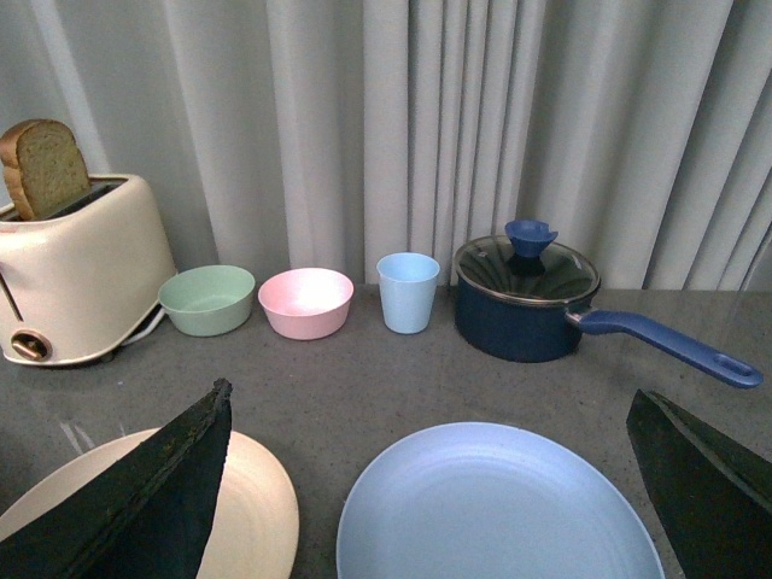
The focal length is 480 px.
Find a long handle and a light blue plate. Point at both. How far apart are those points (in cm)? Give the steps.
Long handle: pixel (670, 341), depth ≈ 44.2 cm
Light blue plate: pixel (501, 513), depth ≈ 38.2 cm
Offset in the image plane ≈ 21.6 cm
Depth offset = 44.2 − 38.2 = 6.0 cm
Distance = √(offset in the image plane² + depth offset²) = √(21.6² + 6.0²) = 22.4 cm
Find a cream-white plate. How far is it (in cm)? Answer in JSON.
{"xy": [247, 508], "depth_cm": 37.5}
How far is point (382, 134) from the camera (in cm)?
59.5
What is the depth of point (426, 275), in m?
0.615
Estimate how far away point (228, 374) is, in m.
0.538
